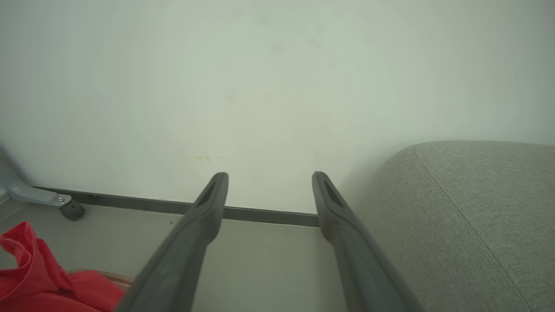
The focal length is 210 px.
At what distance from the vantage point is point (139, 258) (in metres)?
0.502

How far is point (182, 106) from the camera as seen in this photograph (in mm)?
424

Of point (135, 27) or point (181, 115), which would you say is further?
point (181, 115)

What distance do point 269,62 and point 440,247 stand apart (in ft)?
1.168

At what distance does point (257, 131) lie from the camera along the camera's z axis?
1.436ft

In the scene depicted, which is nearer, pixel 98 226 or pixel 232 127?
pixel 232 127

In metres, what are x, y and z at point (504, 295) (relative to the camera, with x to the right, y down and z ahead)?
(0.186, 0.103, 0.163)

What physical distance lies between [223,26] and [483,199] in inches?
16.79

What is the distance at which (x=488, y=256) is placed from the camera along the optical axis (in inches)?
7.38

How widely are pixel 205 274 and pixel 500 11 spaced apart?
0.700 meters

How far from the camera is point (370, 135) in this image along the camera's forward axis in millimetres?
413

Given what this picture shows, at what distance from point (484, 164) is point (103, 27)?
24.85 inches

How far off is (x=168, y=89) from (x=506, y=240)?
1.743 ft

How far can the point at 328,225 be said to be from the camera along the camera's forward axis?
8.6 cm

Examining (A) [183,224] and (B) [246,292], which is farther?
(B) [246,292]

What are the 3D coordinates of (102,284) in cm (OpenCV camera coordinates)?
(-26.3, 16.7, 30.0)

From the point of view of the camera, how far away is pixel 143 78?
1.305 feet

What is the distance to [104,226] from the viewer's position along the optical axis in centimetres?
57.2

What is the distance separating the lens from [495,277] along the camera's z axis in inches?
6.87

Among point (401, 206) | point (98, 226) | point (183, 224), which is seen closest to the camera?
point (183, 224)

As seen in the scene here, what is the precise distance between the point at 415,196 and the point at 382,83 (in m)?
0.197

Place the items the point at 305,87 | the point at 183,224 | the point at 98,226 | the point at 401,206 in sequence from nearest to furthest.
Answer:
the point at 183,224 → the point at 401,206 → the point at 305,87 → the point at 98,226

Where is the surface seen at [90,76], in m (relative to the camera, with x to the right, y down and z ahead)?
(-0.378, -0.192, 0.405)
